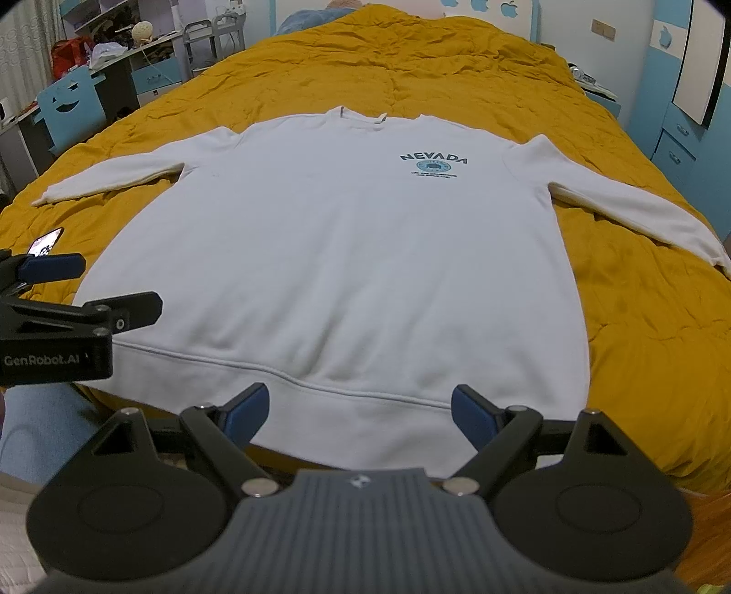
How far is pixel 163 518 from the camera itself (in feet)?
0.142

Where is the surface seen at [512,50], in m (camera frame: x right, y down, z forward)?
(0.649, -1.103, 1.038)

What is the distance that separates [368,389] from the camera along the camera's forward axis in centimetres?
21.6

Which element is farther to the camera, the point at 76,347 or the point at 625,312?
the point at 625,312

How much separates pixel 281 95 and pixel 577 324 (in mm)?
823

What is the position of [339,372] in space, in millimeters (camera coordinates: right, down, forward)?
(-14, 42, 223)

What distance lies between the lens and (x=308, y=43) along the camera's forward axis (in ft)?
3.569

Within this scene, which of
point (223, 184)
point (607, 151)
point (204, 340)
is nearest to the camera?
point (204, 340)

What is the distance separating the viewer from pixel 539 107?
0.660 m

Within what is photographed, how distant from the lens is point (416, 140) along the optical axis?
495 millimetres

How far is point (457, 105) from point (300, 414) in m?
0.694

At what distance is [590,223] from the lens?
0.342 meters

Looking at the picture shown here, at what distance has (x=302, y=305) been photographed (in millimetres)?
254

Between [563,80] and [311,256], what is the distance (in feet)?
4.866

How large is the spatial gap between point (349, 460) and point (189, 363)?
0.134 metres

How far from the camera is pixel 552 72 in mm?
1040

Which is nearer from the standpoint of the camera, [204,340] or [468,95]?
[204,340]

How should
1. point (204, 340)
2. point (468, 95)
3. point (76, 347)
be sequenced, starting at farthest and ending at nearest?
point (468, 95) > point (204, 340) > point (76, 347)

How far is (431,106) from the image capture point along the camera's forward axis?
611mm

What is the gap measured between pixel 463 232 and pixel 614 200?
0.293 metres

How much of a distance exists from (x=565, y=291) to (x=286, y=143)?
0.460 metres

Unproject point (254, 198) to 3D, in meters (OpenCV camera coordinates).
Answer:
(-0.123, -0.127, 0.367)

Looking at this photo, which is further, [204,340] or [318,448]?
[204,340]
